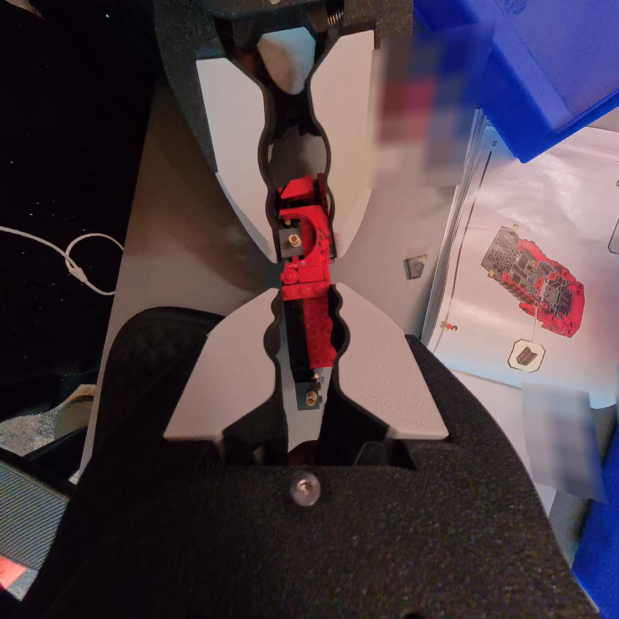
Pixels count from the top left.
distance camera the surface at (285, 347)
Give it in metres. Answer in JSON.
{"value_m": 0.208}
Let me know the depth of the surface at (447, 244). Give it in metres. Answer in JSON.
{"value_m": 0.197}
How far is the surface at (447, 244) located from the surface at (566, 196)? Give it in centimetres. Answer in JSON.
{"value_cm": 8.7}
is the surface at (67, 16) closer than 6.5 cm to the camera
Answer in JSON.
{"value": false}
